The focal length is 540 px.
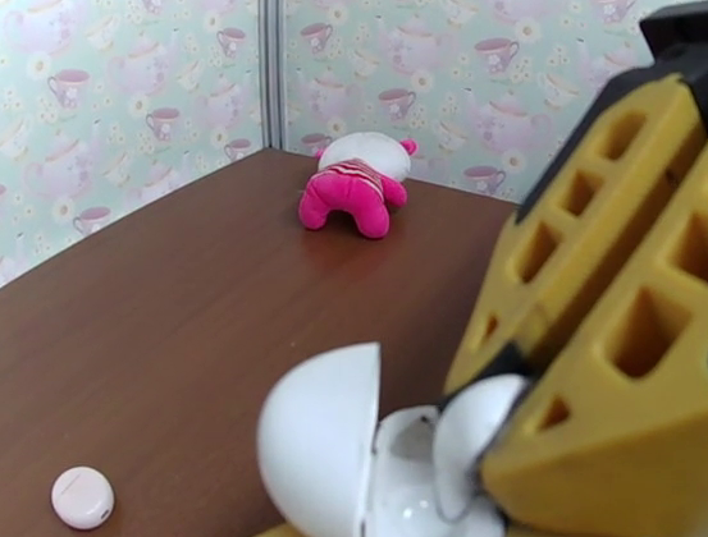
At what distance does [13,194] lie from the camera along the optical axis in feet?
1.93

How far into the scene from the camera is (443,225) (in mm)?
674

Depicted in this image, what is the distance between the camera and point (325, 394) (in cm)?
7.8

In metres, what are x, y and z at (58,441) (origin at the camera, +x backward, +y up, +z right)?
(-0.370, -0.141, -0.247)

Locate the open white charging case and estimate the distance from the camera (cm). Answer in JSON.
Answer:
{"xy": [320, 440], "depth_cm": 7.1}

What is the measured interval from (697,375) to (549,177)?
56mm

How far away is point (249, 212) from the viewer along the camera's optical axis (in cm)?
71.8

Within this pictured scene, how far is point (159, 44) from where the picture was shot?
2.425 ft

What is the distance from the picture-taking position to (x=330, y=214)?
69.3cm

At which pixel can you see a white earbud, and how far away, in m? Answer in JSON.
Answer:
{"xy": [470, 427], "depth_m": 0.070}

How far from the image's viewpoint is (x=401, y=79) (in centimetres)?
83.3

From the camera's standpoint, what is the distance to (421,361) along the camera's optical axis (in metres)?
0.46

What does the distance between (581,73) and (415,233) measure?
331 millimetres

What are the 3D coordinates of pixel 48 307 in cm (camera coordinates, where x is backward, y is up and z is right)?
(-53.0, -4.5, -34.9)

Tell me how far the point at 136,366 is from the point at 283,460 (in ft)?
1.42

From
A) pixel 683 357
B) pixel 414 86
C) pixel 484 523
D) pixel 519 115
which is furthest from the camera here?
pixel 414 86

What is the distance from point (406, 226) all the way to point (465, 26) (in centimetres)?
33.1

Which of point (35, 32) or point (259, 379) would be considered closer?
point (259, 379)

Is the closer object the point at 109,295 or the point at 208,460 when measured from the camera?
the point at 208,460
